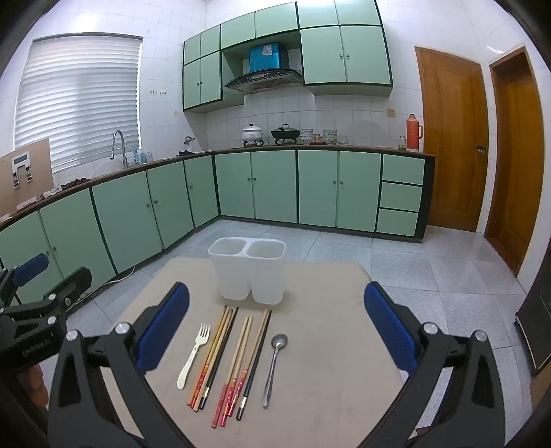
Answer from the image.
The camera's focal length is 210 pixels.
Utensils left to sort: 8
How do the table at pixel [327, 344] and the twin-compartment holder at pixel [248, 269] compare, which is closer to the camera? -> The table
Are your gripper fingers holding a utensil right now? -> No, they're empty.
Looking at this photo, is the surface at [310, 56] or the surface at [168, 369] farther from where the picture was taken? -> The surface at [310, 56]
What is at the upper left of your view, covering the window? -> White window blinds.
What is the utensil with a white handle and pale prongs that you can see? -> It is a fork.
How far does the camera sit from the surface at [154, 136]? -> 6.3 feet
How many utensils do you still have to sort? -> 8 utensils.
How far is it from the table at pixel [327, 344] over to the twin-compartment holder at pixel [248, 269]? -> 0.7 feet
